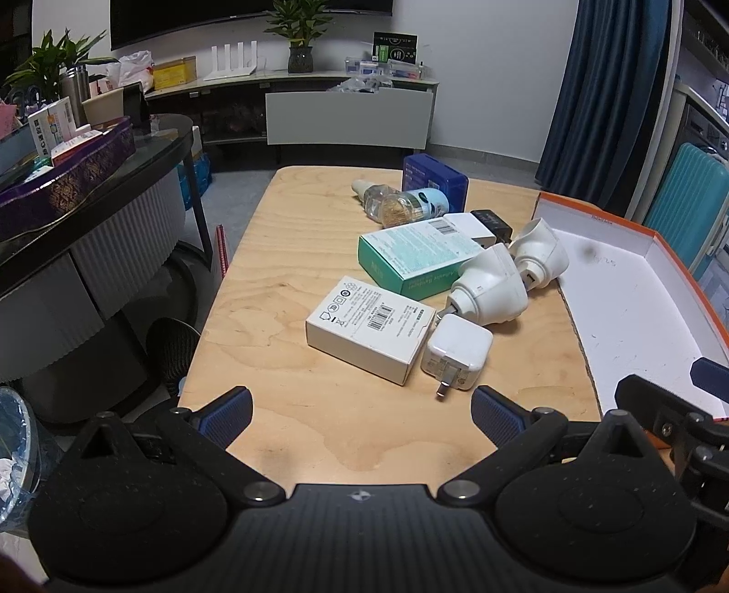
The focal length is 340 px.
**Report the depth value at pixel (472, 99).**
1409 millimetres

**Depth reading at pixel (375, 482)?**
179 millimetres

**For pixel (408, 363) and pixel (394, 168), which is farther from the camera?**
pixel (394, 168)

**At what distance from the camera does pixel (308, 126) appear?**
1088 millimetres

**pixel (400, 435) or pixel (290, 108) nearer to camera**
pixel (400, 435)

